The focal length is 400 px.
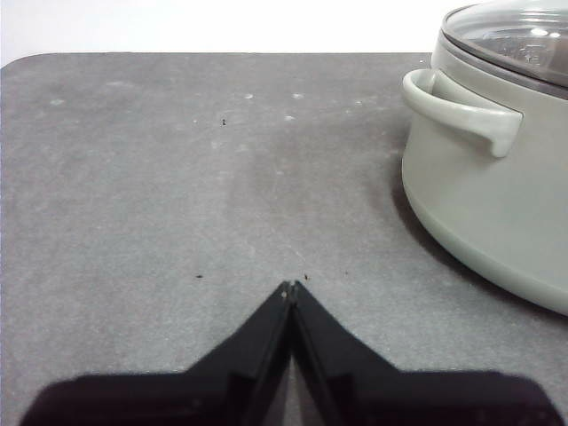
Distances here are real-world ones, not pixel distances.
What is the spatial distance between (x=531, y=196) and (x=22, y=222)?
34.6 centimetres

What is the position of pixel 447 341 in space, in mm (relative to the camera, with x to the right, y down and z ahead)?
(91, 74, 234)

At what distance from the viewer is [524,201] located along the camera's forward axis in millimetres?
212

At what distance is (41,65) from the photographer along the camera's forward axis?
620mm

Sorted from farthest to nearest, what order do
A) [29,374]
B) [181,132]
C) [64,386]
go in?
[181,132] → [29,374] → [64,386]

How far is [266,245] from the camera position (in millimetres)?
298

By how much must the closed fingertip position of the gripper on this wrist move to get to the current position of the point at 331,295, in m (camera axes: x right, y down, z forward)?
(0.026, 0.026, 0.127)

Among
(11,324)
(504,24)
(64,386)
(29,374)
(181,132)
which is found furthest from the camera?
(181,132)

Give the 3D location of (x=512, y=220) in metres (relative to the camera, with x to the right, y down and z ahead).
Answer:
(0.121, 0.004, 0.221)

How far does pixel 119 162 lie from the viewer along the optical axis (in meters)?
0.386

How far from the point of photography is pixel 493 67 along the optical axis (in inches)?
8.18

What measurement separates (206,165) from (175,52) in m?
0.388

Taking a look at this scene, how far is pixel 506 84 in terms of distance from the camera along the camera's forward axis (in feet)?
0.657

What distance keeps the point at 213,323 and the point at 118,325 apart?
2.17 inches

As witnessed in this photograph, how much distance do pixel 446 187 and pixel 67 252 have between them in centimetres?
26.1

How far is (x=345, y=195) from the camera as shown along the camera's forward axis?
35.2cm

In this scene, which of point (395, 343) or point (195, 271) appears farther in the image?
point (195, 271)

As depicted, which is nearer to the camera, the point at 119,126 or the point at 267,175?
the point at 267,175

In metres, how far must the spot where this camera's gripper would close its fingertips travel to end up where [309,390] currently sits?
0.042

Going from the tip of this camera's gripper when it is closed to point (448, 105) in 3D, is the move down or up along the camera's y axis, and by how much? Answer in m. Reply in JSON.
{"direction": "up", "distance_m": 0.081}

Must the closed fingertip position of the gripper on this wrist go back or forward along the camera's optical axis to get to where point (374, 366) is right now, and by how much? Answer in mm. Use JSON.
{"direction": "back", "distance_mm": 54}

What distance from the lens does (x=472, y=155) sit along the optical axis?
22.3 cm

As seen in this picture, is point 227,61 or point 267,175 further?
point 227,61

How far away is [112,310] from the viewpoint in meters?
0.246

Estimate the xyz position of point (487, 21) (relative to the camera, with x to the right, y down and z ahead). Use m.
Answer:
(0.148, -0.144, 0.304)

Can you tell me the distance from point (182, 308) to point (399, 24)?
621 mm

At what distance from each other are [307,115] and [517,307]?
12.45 inches
